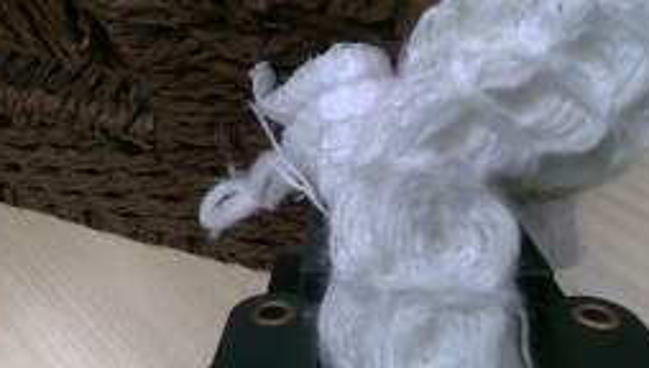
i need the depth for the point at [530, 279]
76 millimetres

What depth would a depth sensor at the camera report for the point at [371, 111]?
75 millimetres

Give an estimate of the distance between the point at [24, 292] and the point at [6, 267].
13 millimetres

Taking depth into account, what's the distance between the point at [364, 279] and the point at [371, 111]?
22 millimetres

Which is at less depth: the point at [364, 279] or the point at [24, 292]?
The point at [364, 279]

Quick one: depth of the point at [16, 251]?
200 millimetres

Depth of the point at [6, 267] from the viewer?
197 millimetres

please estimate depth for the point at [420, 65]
70 millimetres

